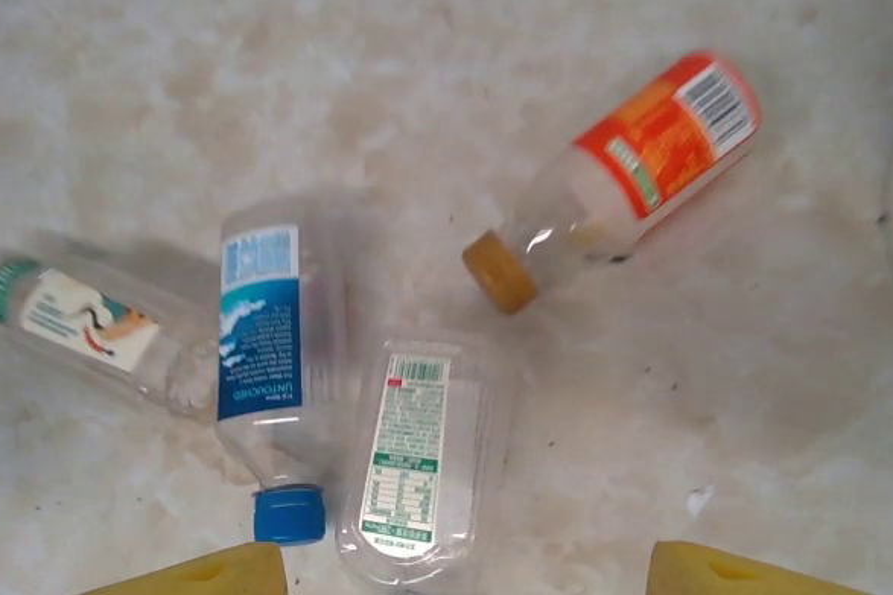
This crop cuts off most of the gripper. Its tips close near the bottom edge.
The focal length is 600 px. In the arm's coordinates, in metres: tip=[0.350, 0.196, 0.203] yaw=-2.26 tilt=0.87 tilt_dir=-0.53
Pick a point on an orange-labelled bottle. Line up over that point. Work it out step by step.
Orange-labelled bottle: pixel (630, 165)
Going straight down, the gripper lands at: (538, 591)
Gap right in the picture ≈ 0.054 m
Gap up in the picture ≈ 0.175 m
Picture right, in the arm's axes = (cos(yaw), sin(yaw)) = (cos(-2.26), sin(-2.26)) = (-0.636, -0.772)
Picture up, in the arm's axes = (-sin(yaw), cos(yaw)) = (0.772, -0.636)
Move = gap right × picture right + gap up × picture up = 0.054 × (-0.636, -0.772) + 0.175 × (0.772, -0.636) = (0.101, -0.153) m
Goal = tip + move = (0.350, 0.196) + (0.101, -0.153) = (0.451, 0.043) m
Distance to move = √(0.101² + (-0.153)²) = 0.183 m
Lined up before moving (within 0.02 m)? 0.183 ≥ 0.02, so no
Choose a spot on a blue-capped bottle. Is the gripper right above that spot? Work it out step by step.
Blue-capped bottle: pixel (265, 370)
Going straight down, the gripper lands at: (538, 591)
Gap right in the picture ≈ -0.109 m
Gap up in the picture ≈ 0.088 m
Picture right, in the arm's axes = (cos(yaw), sin(yaw)) = (cos(-2.26), sin(-2.26)) = (-0.636, -0.772)
Picture up, in the arm's axes = (-sin(yaw), cos(yaw)) = (0.772, -0.636)
Move = gap right × picture right + gap up × picture up = -0.109 × (-0.636, -0.772) + 0.088 × (0.772, -0.636) = (0.137, 0.028) m
Goal = tip + move = (0.350, 0.196) + (0.137, 0.028) = (0.487, 0.224) m
Distance to move = √(0.137² + 0.028²) = 0.140 m
Lined up (within 0.02 m)? 0.140 ≥ 0.02, so no
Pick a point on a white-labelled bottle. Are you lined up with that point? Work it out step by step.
White-labelled bottle: pixel (417, 492)
Going straight down, the gripper lands at: (538, 591)
Gap right in the picture ≈ -0.040 m
Gap up in the picture ≈ 0.034 m
Picture right, in the arm's axes = (cos(yaw), sin(yaw)) = (cos(-2.26), sin(-2.26)) = (-0.636, -0.772)
Picture up, in the arm's axes = (-sin(yaw), cos(yaw)) = (0.772, -0.636)
Move = gap right × picture right + gap up × picture up = -0.040 × (-0.636, -0.772) + 0.034 × (0.772, -0.636) = (0.052, 0.009) m
Goal = tip + move = (0.350, 0.196) + (0.052, 0.009) = (0.402, 0.205) m
Distance to move = √(0.052² + 0.009²) = 0.053 m
Lined up (within 0.02 m)? 0.053 ≥ 0.02, so no
